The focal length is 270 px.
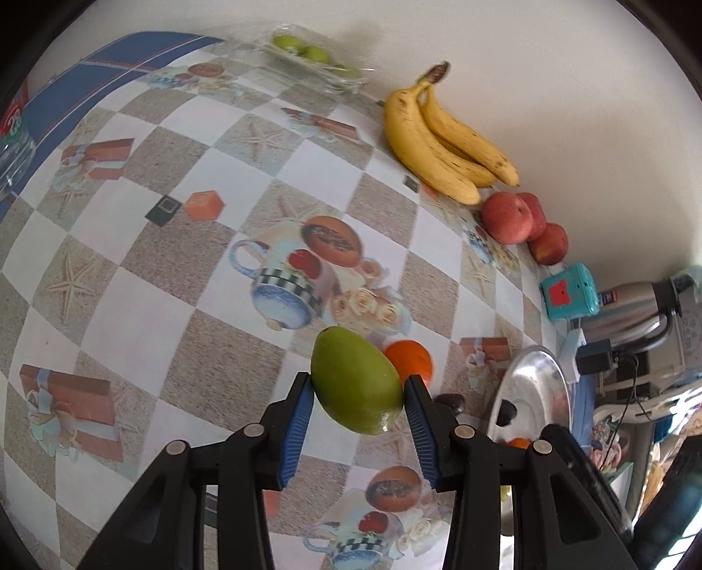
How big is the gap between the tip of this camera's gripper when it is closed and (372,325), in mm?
77

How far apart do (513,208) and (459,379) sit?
0.228 metres

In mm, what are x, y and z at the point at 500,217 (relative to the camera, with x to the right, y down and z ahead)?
(185, -117, 295)

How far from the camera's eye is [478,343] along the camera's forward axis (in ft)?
0.830

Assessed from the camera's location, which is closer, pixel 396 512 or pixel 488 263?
pixel 396 512

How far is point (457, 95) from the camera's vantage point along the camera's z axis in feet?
0.919

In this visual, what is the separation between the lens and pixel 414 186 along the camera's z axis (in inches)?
10.73

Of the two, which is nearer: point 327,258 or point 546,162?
point 327,258

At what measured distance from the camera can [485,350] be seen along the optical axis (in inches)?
10.12

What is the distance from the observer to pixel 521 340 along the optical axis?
0.299m

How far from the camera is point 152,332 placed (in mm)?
130

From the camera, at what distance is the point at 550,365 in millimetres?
279

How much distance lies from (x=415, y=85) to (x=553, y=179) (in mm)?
294

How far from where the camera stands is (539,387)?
0.963ft

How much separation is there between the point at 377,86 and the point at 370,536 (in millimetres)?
524

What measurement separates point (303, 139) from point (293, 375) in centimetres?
21.4

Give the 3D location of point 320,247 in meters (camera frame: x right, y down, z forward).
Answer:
(-0.027, -0.047, 0.201)

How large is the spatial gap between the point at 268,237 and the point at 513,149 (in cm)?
40.3

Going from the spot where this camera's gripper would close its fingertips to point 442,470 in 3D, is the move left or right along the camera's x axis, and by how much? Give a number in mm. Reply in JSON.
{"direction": "right", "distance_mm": 24}

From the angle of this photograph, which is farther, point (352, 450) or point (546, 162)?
point (546, 162)

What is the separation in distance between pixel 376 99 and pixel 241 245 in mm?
326

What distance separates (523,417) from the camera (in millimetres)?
268

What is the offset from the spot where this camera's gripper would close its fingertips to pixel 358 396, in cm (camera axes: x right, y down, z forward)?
(0.1, 0.0, -2.8)

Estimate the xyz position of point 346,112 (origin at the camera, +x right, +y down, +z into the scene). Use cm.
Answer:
(-1.1, -24.7, 27.3)

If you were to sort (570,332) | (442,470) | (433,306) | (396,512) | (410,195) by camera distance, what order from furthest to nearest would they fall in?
1. (570,332)
2. (410,195)
3. (433,306)
4. (396,512)
5. (442,470)

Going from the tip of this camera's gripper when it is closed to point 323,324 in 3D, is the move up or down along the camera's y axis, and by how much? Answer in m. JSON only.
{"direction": "up", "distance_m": 0.024}

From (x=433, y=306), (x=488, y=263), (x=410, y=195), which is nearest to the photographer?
(x=433, y=306)
